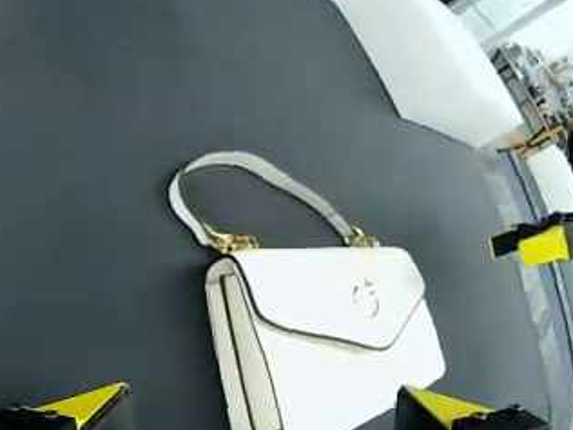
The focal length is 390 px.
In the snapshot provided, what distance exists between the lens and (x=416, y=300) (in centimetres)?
33.0

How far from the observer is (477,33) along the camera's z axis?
13.185 ft

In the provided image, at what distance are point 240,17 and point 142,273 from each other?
0.380 m

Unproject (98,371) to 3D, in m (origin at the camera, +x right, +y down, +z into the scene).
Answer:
(-0.114, 0.093, 0.200)

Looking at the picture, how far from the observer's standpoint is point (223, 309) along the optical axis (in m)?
0.246

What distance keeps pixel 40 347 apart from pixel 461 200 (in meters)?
0.674

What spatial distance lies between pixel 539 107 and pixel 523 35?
3.417ft

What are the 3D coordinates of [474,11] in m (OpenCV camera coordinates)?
(2.221, -2.452, 3.693)

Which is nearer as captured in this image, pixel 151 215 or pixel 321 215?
pixel 151 215

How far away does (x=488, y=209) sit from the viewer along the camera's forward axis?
751mm

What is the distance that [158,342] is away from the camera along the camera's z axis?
233mm

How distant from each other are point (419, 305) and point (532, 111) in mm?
5434

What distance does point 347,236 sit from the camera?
38.5 cm

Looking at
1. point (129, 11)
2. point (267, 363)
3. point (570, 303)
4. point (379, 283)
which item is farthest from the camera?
point (570, 303)

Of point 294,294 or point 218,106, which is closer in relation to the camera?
point 294,294

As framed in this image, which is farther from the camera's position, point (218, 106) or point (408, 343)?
point (218, 106)

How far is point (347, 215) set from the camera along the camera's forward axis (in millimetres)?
413

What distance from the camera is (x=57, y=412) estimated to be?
0.072 meters

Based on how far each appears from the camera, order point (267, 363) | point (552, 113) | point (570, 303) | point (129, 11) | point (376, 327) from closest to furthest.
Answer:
point (267, 363) < point (376, 327) < point (129, 11) < point (570, 303) < point (552, 113)

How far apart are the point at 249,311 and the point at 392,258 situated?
163 mm

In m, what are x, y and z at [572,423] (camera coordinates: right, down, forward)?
(1.011, 0.670, 0.902)

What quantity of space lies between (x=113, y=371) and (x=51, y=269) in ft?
0.248

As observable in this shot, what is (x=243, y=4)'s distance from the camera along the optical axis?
490 millimetres
